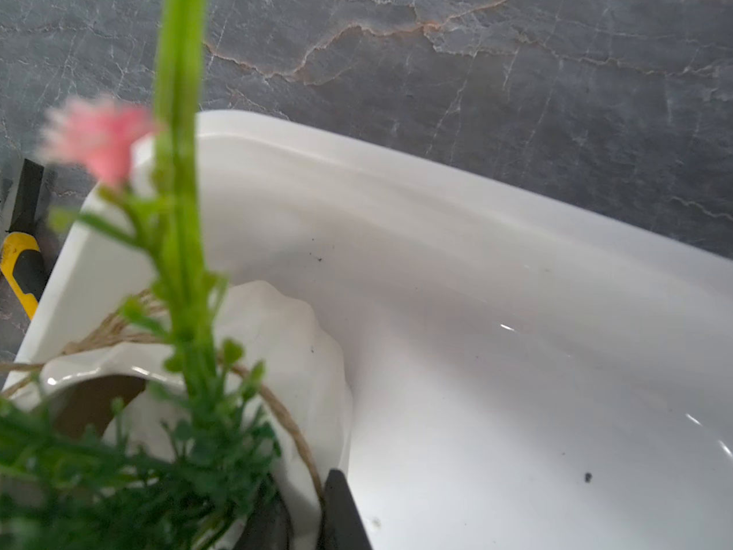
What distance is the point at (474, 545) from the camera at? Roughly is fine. The point at (474, 545) has a depth from the camera of 15 cm.
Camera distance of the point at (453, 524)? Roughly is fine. The camera depth at the point at (453, 524) is 15 cm.
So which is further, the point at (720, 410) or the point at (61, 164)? From the camera's viewpoint, the farther of the point at (720, 410) and the point at (61, 164) is the point at (61, 164).
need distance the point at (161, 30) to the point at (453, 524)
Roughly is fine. From the point at (161, 30) to the point at (453, 524) it is 26 cm.
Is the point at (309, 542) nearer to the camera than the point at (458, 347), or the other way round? For the point at (458, 347) versus the point at (309, 542), closer to the camera is the point at (309, 542).
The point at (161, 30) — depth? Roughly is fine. The point at (161, 30) has a depth from the camera of 20 cm.
